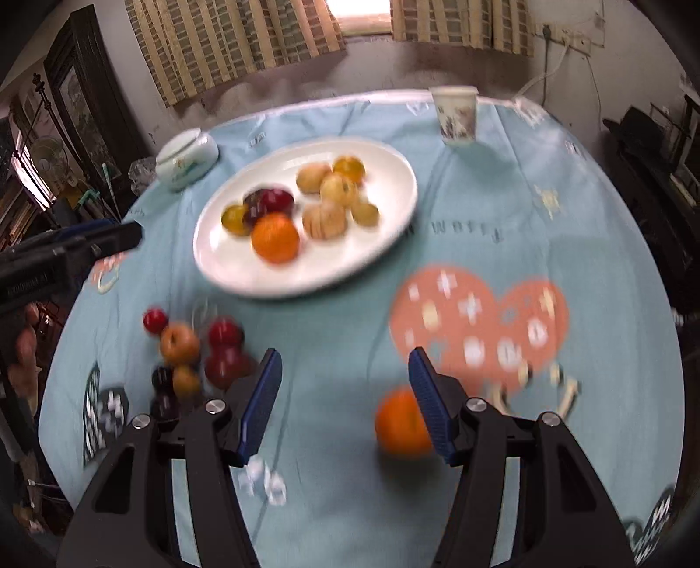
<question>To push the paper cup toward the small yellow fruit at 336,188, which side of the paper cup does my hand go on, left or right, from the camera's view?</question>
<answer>right</answer>
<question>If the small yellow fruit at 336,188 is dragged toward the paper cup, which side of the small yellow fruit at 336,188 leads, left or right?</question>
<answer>right</answer>
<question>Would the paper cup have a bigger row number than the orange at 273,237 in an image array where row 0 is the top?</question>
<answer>no</answer>
